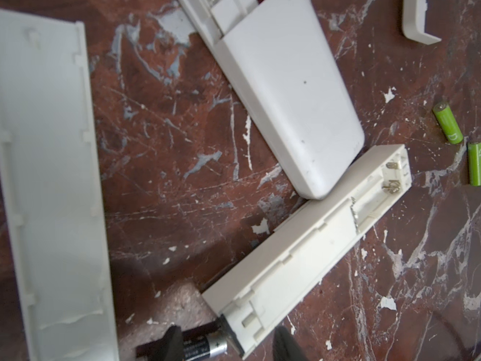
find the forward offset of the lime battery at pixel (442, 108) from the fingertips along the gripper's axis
Looks like 15.3 centimeters.

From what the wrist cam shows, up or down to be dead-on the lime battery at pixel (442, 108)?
Looks like up.

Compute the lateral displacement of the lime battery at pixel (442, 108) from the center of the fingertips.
It's 18.3 centimeters to the right.

